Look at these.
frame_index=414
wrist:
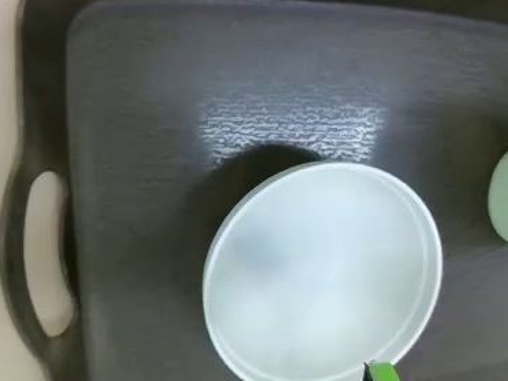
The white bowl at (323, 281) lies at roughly 0.267 m from the camera.
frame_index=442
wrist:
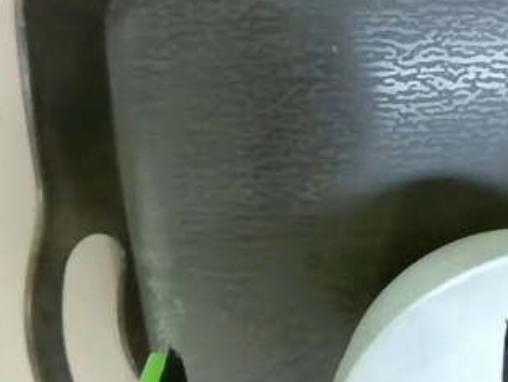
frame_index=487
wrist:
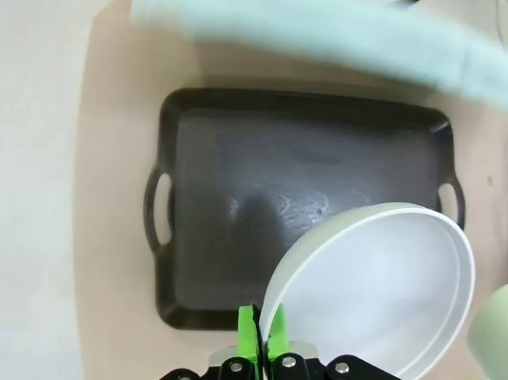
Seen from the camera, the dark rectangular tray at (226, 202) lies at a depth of 0.426 m.
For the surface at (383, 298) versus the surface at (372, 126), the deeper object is the surface at (372, 126).
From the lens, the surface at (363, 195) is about 0.461 m away.
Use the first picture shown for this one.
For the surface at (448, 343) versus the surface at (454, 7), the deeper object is the surface at (448, 343).
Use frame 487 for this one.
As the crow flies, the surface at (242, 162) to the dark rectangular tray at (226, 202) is 0.055 m.
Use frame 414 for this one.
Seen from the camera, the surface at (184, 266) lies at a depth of 0.259 m.
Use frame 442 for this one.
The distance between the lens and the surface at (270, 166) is 0.183 m.
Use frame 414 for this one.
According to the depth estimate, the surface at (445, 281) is 0.316 m from the camera.
